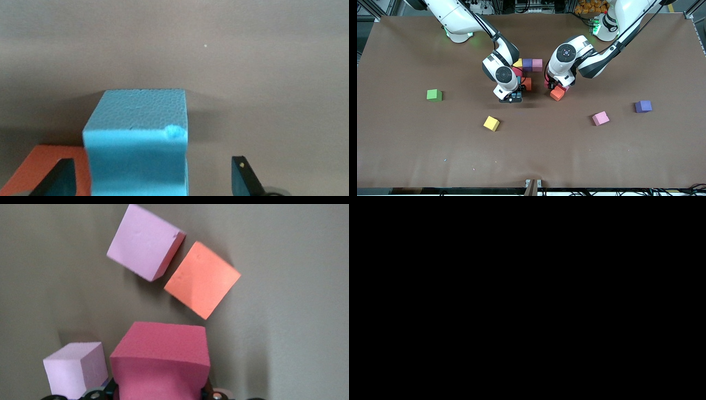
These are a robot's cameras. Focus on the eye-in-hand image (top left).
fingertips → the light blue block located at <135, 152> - 0.03 m
